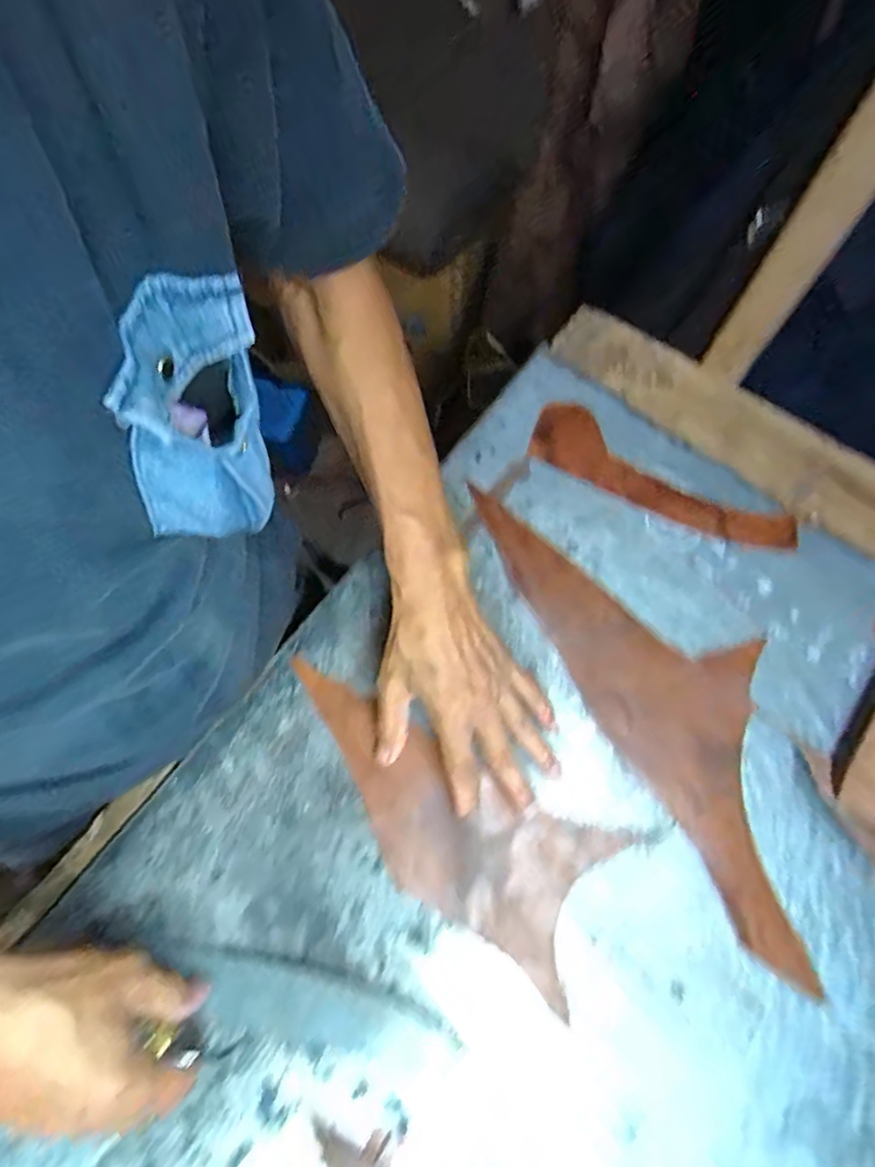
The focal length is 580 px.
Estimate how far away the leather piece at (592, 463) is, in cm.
48.6
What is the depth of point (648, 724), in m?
0.433
